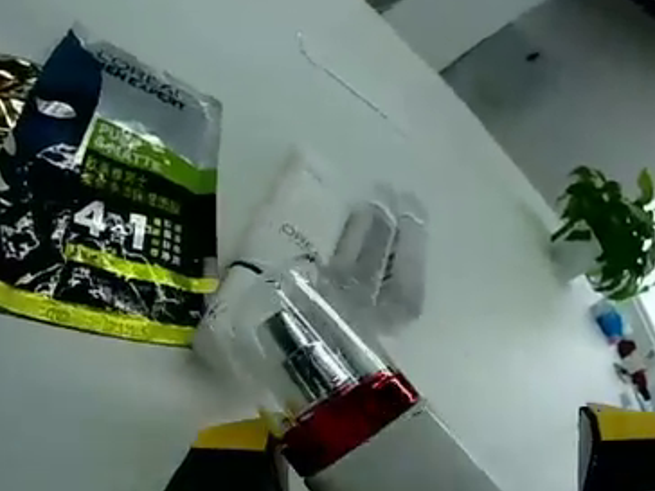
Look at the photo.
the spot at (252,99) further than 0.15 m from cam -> yes
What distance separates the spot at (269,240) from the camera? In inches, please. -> ~7.4 in
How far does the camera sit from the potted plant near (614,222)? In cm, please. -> ~74.2 cm
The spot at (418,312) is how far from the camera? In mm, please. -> ~235 mm
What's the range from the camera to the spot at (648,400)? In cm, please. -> ~99.6 cm
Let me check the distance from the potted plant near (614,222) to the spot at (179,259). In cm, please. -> ~95.8 cm
